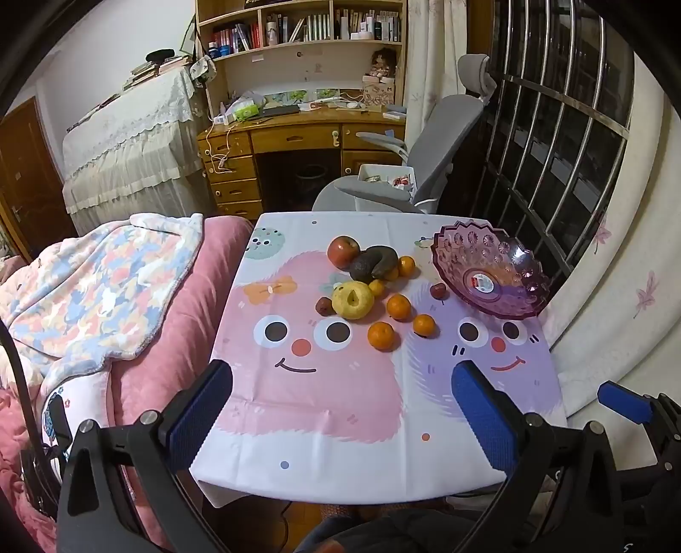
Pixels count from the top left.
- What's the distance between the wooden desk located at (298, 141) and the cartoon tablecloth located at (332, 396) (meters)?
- My estimate is 1.288 meters.
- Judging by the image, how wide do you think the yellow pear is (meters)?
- It's about 0.072 meters across.
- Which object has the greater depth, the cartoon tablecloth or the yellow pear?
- My answer is the yellow pear.
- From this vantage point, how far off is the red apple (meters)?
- Approximately 0.518 meters.
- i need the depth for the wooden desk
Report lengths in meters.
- It's 1.228 meters away.
